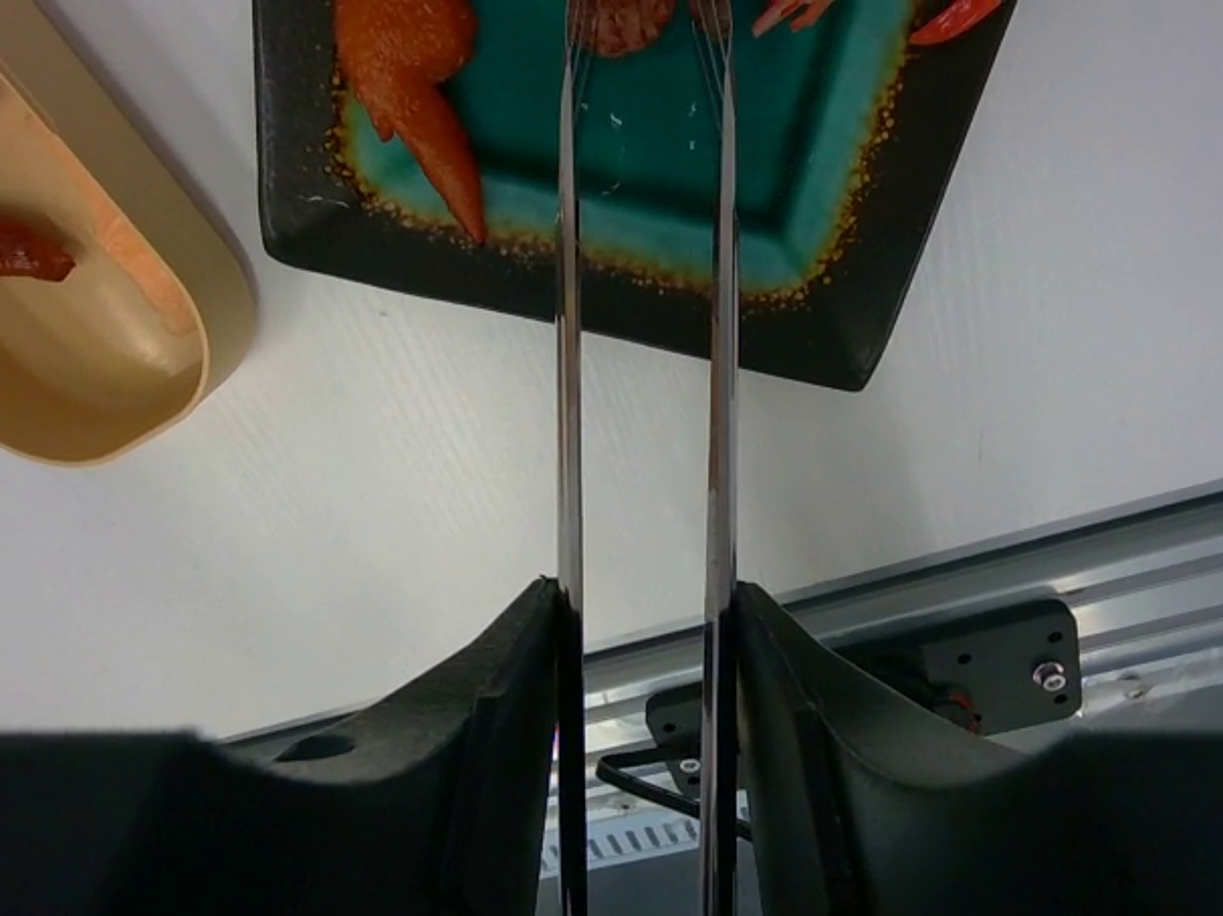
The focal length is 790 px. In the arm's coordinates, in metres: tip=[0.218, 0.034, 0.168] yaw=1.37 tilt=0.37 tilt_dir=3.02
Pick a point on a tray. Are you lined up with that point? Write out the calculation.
Tray: pixel (854, 116)
Spot straight below the gripper: (659, 358)
Gap right in the picture ≈ 0.060 m
Gap up in the picture ≈ 0.073 m
Picture right, in the arm's axes = (cos(yaw), sin(yaw)) = (cos(1.37), sin(1.37)) = (0.199, 0.980)
Picture up, in the arm's axes = (-sin(yaw), cos(yaw)) = (-0.980, 0.199)
Move = gap right × picture right + gap up × picture up = 0.060 × (0.199, 0.980) + 0.073 × (-0.980, 0.199) = (-0.060, 0.073) m
Target = tip + move = (0.218, 0.034) + (-0.060, 0.073) = (0.158, 0.107) m
Length of the move = √((-0.060)² + 0.073²) = 0.094 m
Lined up (within 0.02 m)? 0.094 ≥ 0.02, so no
